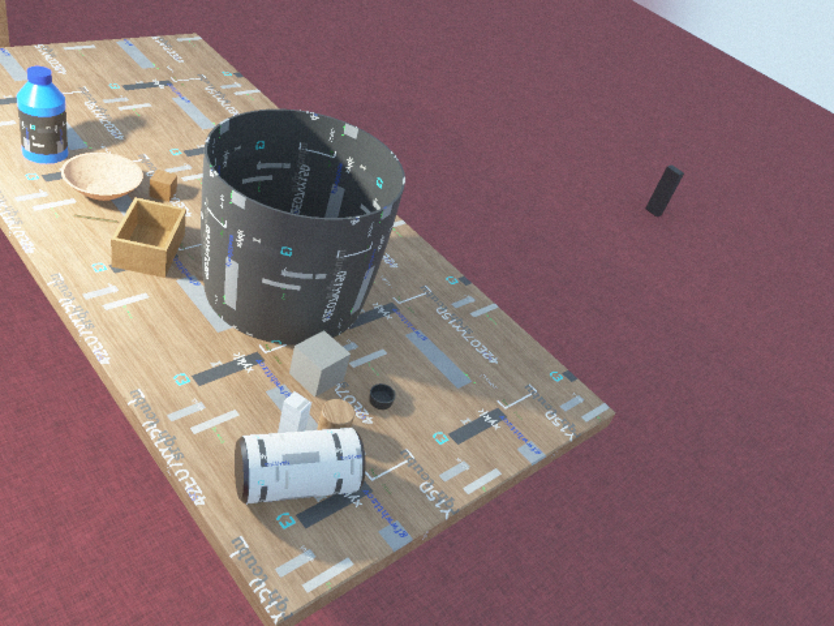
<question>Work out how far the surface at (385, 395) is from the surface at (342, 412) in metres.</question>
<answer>0.088</answer>
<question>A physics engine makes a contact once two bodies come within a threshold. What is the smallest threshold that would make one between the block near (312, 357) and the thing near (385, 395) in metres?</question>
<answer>0.036</answer>
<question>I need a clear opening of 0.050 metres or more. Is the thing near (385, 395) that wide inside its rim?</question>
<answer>No.</answer>
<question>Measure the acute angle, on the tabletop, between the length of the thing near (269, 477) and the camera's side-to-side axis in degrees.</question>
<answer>17</answer>
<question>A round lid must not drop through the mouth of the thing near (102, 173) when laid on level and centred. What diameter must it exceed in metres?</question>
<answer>0.097</answer>
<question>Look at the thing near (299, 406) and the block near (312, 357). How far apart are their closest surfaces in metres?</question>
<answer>0.061</answer>
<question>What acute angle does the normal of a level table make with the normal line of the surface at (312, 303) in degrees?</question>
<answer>86</answer>
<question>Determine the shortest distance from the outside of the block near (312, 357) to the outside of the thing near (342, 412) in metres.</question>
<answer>0.033</answer>
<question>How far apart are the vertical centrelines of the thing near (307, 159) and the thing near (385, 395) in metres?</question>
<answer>0.218</answer>
